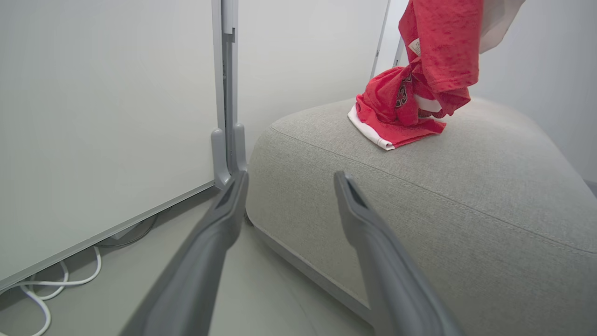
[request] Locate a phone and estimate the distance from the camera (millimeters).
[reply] I can't spot any phone.
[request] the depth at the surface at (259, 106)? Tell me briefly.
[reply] Roughly 748 millimetres from the viewpoint.
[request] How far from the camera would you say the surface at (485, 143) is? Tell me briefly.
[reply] 355 millimetres or so.
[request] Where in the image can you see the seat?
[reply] (419, 196)
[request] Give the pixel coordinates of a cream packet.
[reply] I can't see the cream packet here.
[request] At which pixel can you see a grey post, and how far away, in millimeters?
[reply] (225, 139), 693 millimetres
